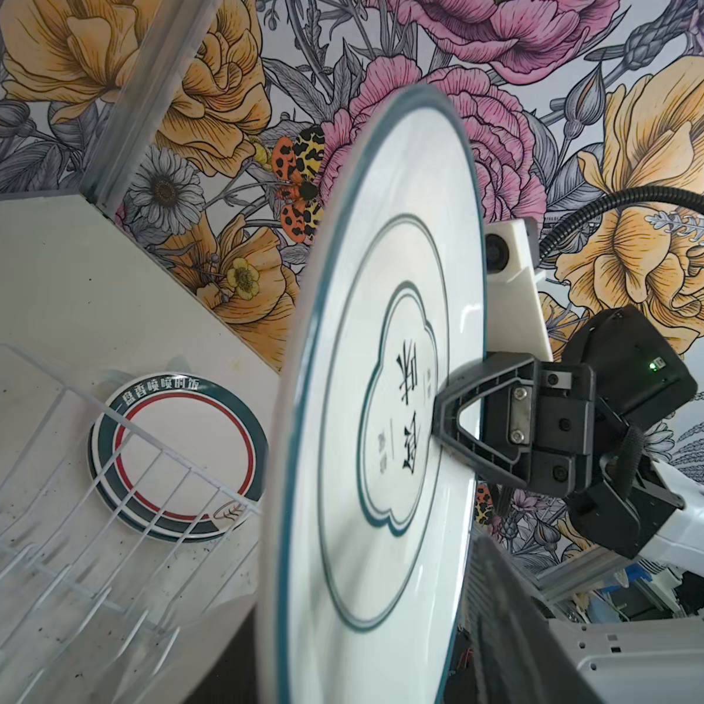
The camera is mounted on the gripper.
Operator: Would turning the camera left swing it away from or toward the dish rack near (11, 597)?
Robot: Toward.
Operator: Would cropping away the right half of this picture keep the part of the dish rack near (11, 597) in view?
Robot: Yes.
